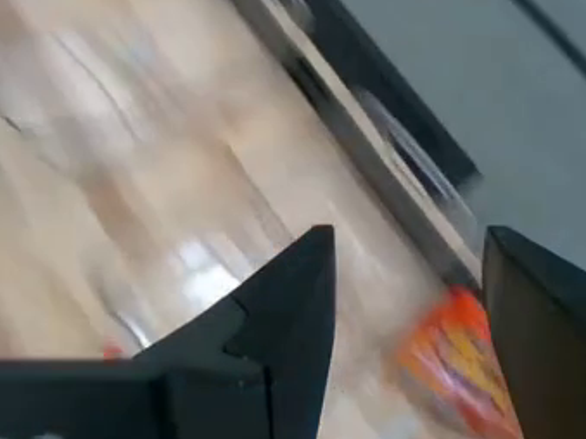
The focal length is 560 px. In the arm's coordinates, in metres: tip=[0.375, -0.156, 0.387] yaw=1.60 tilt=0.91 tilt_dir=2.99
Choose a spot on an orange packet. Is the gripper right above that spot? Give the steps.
Orange packet: at (457, 358)
Going straight down, the gripper lands at: (261, 425)
Offset right in the image ≈ 0.150 m
Offset up in the image ≈ 0.050 m
Image right, in the arm's axes = (cos(yaw), sin(yaw)) = (cos(1.60), sin(1.60)) = (-0.029, 1.000)
Image up, in the arm's axes = (-sin(yaw), cos(yaw)) = (-1.000, -0.029)
Move = offset right × image right + offset up × image up = 0.150 × (-0.029, 1.000) + 0.050 × (-1.000, -0.029) = (-0.054, 0.149) m
Goal = tip + move = (0.375, -0.156) + (-0.054, 0.149) = (0.321, -0.007) m
Distance to move = √((-0.054)² + 0.149²) = 0.158 m
Lined up (within 0.02 m)? 0.158 ≥ 0.02, so no
